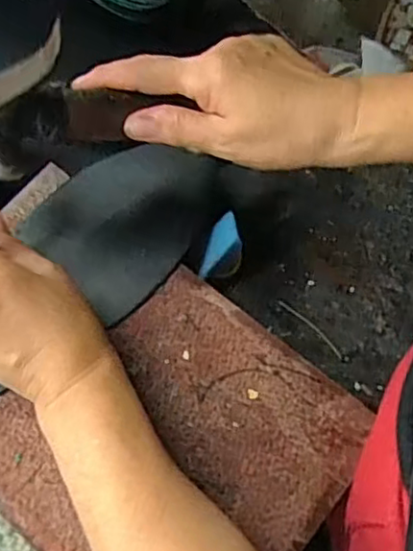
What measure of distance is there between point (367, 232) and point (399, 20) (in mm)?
789

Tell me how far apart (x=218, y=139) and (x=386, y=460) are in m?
0.196

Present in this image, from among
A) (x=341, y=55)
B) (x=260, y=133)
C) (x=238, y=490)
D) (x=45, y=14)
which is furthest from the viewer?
(x=341, y=55)

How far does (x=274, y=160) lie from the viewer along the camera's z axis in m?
0.338

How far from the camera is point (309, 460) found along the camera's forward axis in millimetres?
393

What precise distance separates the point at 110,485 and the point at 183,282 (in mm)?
145

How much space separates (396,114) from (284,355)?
16.4 cm

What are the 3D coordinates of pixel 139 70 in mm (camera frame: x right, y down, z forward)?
(-35, -108, 340)

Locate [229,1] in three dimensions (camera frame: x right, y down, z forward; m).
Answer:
(0.018, -0.221, 0.514)

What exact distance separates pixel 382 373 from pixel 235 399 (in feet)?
0.356

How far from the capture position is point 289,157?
1.101ft

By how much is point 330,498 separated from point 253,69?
244mm

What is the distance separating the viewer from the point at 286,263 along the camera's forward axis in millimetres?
472

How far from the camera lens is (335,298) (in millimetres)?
465

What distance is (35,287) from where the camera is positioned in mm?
351

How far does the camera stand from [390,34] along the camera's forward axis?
3.654 ft

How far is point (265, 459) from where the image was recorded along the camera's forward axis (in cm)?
39.3

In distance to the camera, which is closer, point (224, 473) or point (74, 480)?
point (74, 480)

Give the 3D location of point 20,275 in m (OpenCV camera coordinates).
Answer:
(-0.098, -0.001, 0.349)

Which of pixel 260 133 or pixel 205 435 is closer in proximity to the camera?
pixel 260 133

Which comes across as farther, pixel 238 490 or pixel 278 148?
pixel 238 490

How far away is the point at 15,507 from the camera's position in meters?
0.387

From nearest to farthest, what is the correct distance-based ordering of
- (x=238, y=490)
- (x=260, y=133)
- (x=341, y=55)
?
1. (x=260, y=133)
2. (x=238, y=490)
3. (x=341, y=55)
